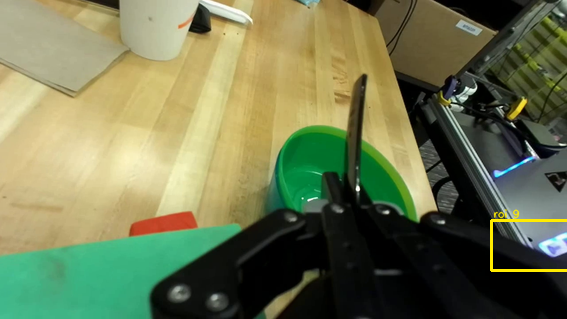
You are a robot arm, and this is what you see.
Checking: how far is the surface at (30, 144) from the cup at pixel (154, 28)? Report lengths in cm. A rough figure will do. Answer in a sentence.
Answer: I'd say 14 centimeters.
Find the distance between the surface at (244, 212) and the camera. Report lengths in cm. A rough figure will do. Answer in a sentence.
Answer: The depth is 27 centimeters.
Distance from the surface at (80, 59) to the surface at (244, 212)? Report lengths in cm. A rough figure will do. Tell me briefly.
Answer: Close to 20 centimeters.
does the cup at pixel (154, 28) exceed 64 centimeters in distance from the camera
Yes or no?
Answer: no
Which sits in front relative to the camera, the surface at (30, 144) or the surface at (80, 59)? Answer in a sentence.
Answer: The surface at (30, 144) is nearer the lens.
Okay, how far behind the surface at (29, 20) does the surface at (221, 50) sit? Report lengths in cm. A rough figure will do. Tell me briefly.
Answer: 10 centimeters farther.
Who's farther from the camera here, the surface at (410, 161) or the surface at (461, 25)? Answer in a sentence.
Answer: That would be the surface at (461, 25).
